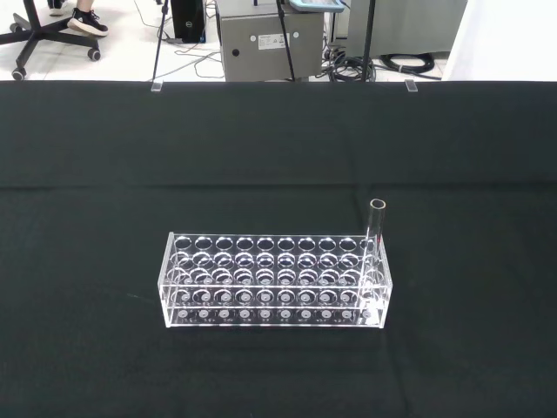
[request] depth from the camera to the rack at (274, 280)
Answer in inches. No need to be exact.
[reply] Roughly 24in from the viewpoint.
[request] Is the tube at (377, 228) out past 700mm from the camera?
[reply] no
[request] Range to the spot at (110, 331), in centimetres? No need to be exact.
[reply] Depth: 61cm.
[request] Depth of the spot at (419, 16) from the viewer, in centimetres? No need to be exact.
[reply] 242cm or so.
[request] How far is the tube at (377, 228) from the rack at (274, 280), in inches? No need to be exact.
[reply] Close to 5in.
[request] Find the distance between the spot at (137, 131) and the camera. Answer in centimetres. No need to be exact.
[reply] Roughly 92cm.
